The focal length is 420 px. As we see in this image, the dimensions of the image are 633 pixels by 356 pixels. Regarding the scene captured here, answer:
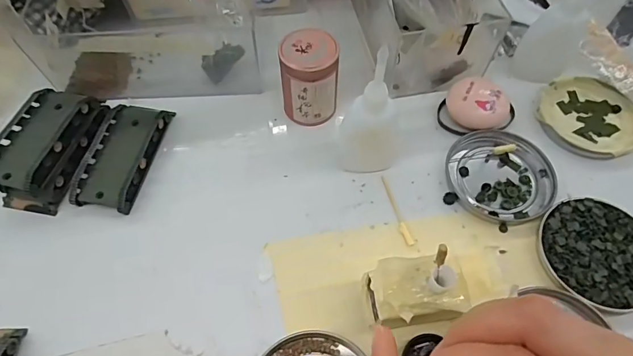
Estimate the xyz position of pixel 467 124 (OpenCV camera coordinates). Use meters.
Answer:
(0.122, -0.043, 0.340)

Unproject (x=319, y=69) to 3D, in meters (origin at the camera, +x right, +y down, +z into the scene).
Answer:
(0.002, -0.077, 0.302)

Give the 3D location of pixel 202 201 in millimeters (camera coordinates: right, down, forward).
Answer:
(-88, 18, 324)

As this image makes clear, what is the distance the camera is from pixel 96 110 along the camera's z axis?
1.101ft

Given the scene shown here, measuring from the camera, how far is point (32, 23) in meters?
0.374

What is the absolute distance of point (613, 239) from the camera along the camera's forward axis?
290 millimetres

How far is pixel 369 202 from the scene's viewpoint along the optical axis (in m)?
0.315

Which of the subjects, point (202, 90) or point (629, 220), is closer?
point (629, 220)

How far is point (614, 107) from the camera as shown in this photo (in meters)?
0.358

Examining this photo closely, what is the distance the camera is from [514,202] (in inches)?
12.30

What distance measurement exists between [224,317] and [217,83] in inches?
7.96

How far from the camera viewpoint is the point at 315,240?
302 mm

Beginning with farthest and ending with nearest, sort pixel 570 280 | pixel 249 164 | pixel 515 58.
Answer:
pixel 515 58 > pixel 249 164 > pixel 570 280

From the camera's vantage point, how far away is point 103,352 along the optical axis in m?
0.263

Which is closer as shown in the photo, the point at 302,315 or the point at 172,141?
the point at 302,315

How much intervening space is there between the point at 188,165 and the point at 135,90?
9.3 centimetres

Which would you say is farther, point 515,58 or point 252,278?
point 515,58

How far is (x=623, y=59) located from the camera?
1.213 feet

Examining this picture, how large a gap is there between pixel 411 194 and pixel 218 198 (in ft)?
0.485

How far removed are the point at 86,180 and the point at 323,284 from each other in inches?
7.54

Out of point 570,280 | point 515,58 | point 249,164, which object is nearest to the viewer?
point 570,280

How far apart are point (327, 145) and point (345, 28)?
141mm

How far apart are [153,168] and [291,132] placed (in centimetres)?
11.5
